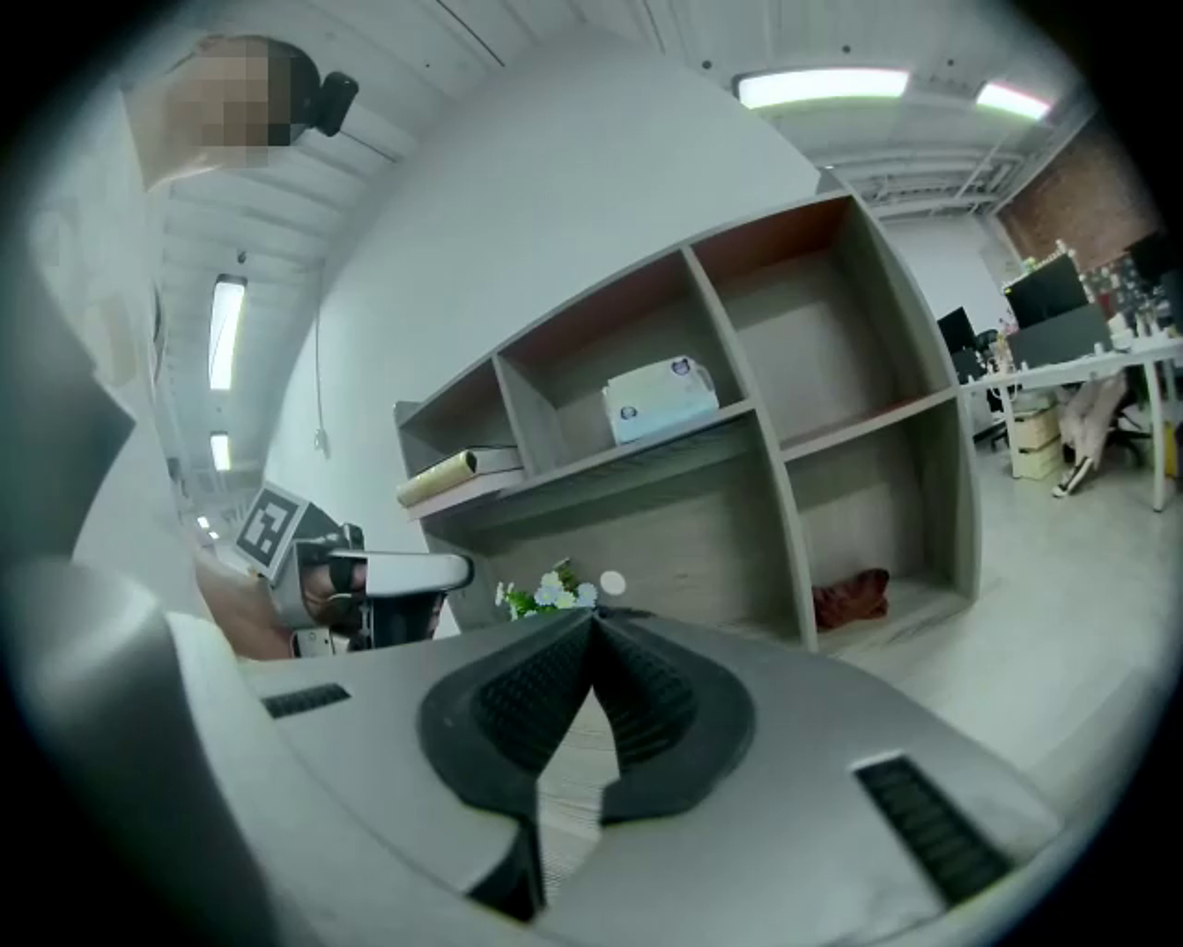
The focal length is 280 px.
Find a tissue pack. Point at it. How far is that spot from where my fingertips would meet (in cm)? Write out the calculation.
Where the fingertips would meet: pixel (575, 599), depth ≈ 10.7 cm
Tissue pack: pixel (660, 398), depth ≈ 34.7 cm
Forward = object depth - fingertip depth = 34.7 - 10.7 = 24.0 cm
Right of the fingertips ≈ 9.4 cm
Down from the fingertips ≈ -14.2 cm
Straight-line distance = sqrt(forward^2 + right^2 + down^2) = sqrt(24.0^2 + 9.4^2 + (-14.2)^2) = 29.4 cm
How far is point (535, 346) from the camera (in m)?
0.428
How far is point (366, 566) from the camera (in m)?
0.156
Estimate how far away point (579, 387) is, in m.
0.499
